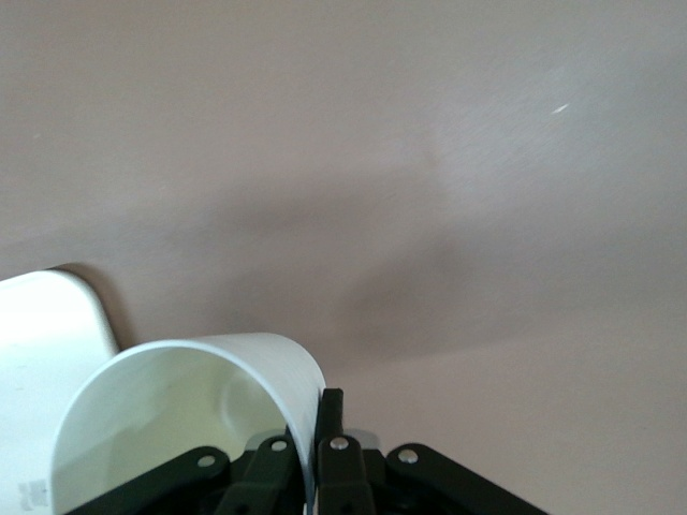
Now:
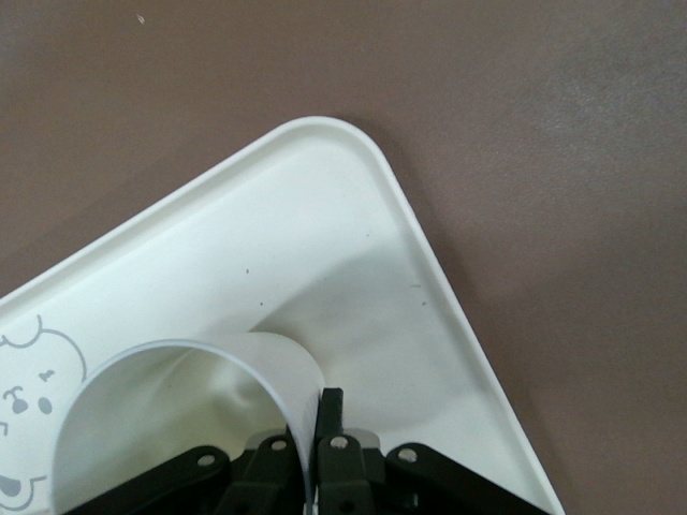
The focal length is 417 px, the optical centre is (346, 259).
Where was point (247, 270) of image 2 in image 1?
[12, 345]
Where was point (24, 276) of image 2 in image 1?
out of view
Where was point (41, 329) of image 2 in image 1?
out of view
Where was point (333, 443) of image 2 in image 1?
on the gripper
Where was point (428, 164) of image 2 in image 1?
[129, 306]
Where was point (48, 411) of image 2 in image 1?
out of view
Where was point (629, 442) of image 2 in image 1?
hidden
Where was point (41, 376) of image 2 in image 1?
out of view
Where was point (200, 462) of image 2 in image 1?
on the gripper
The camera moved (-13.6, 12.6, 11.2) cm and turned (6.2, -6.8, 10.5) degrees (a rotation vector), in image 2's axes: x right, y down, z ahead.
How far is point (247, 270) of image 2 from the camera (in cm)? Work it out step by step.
In image 1: (12, 345)
Lens distortion: small
Without the rotation = (12, 345) rotated by (-6.2, 6.8, -10.5) degrees = (100, 437)
Parallax in y = 437 - 270 = 167 px
Pixels from centre = 437 - 259 = 178 px
Depth = (focal length × move down - pixels from centre × move ahead) / parallax = (417 × 12.6 - 178 × 11.2) / 167 = (5254.2 - 1993.6) / 167 = 3260.6 / 167 = 19.5 cm
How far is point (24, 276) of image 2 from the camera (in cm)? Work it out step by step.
In image 1: out of view, so can't triangulate
Depth by eye ≈ 22.0 cm
